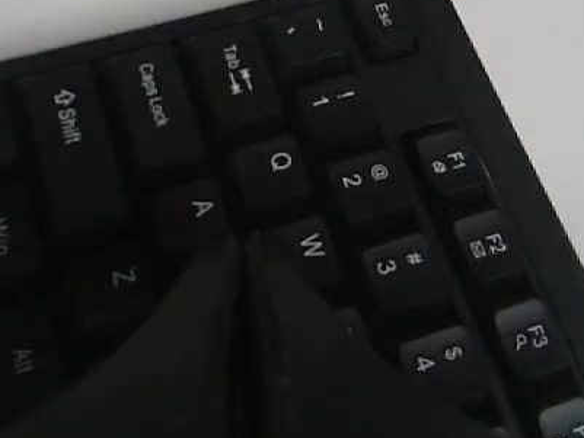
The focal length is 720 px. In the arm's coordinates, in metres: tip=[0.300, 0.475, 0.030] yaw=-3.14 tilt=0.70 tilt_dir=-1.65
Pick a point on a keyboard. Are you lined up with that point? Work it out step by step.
Keyboard: pixel (40, 192)
Spot straight below the gripper: (222, 337)
Error right in the image ≈ -0.039 m
Error up in the image ≈ 0.027 m
Image right, in the arm's axes = (cos(yaw), sin(yaw)) = (cos(-3.14), sin(-3.14)) = (-1.000, -0.002)
Image up, in the arm's axes = (-sin(yaw), cos(yaw)) = (0.002, -1.000)
Move = error right × image right + error up × image up = -0.039 × (-1.000, -0.002) + 0.027 × (0.002, -1.000) = (0.039, -0.027) m
Target = tip + move = (0.300, 0.475) + (0.039, -0.027) = (0.339, 0.448) m
Length of the move = √(0.039² + (-0.027)²) = 0.047 m
Lined up (within 0.02 m)? 0.047 ≥ 0.02, so no
